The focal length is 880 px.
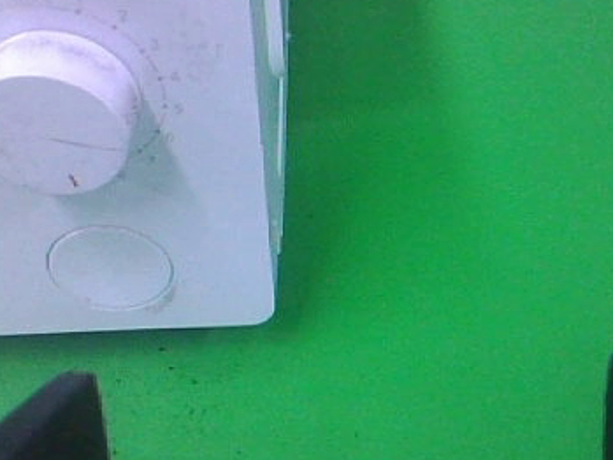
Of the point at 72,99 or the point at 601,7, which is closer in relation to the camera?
the point at 72,99

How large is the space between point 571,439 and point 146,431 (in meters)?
0.13

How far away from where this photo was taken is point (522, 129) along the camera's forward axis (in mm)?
388

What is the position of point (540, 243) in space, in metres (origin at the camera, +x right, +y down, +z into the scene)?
(0.090, 0.005, 0.336)

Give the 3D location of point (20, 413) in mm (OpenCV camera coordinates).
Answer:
(-30, 19, 95)

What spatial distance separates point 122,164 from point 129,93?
1.7cm

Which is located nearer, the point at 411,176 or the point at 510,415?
the point at 510,415

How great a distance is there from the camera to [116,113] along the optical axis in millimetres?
201

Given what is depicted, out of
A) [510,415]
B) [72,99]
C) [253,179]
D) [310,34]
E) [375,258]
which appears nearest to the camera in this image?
[72,99]

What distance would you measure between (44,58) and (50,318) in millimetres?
104

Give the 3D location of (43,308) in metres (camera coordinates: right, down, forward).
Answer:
(-0.079, 0.023, 0.271)

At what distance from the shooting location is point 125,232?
0.25 metres

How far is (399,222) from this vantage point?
1.118 ft

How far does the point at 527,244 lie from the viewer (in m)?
0.34

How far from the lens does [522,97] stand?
40.6 centimetres

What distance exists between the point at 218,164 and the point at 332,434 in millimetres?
95

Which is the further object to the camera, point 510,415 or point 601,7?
point 601,7

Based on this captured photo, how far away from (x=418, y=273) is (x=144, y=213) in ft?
0.39

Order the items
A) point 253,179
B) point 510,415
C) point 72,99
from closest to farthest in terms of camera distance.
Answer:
point 72,99 < point 253,179 < point 510,415

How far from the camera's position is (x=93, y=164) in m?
0.21

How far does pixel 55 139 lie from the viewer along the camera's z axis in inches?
8.04

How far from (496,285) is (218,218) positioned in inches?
4.79

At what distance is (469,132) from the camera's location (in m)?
0.38
